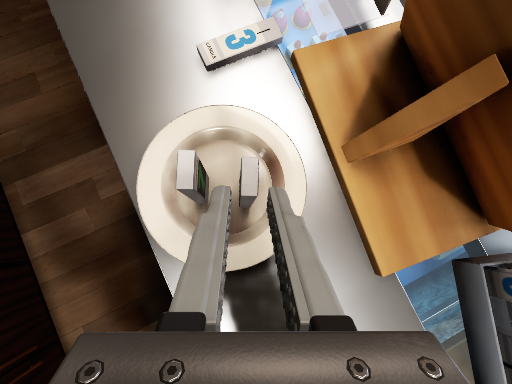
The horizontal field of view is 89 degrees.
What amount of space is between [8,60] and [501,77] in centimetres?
216.0

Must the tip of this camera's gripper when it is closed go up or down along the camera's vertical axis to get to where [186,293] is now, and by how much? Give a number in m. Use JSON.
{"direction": "down", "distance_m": 0.027}

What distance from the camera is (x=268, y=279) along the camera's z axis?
0.268 m

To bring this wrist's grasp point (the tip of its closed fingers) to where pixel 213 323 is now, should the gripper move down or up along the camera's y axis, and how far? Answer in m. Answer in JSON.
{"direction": "down", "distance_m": 0.033}

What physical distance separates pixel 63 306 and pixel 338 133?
5.352 ft

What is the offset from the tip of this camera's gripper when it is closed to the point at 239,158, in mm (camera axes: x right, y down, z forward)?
(-13, -40, 110)

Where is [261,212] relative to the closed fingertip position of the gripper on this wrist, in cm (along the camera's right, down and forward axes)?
(1.0, 1.7, 10.3)

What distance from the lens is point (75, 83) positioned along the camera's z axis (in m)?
1.497

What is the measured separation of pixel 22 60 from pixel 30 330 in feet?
4.746

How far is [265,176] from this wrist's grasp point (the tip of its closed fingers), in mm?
112

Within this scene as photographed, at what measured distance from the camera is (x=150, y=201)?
0.837 ft

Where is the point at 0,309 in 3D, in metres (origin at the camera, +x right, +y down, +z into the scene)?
(-1.024, 0.471, 1.045)

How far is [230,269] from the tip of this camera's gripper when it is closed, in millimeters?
111

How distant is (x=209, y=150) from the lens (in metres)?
0.277

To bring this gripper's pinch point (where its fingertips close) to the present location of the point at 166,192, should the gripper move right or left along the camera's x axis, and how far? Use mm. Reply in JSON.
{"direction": "left", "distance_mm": 85}

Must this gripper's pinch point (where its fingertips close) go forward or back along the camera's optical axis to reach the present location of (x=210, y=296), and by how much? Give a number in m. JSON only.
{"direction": "back", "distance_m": 0.087}

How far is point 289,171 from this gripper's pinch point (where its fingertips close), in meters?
0.112

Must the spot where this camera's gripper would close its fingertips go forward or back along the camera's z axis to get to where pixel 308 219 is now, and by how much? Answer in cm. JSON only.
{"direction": "forward", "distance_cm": 11.1}

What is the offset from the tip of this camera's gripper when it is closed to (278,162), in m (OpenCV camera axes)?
(0.028, -0.035, 0.104)

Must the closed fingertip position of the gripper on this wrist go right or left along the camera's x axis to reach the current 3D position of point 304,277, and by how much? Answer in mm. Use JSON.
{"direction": "right", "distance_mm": 21}
